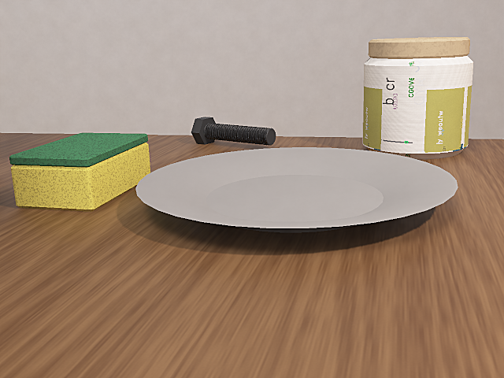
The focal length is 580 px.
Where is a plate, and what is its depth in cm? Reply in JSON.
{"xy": [296, 188], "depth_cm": 38.3}
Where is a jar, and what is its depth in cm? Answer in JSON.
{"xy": [417, 96], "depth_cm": 45.5}
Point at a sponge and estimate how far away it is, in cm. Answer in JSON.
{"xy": [79, 171], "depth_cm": 35.3}
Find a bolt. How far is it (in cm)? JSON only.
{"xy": [228, 132], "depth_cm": 54.4}
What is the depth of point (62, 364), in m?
0.193
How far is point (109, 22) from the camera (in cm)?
290.1
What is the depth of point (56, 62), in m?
2.930
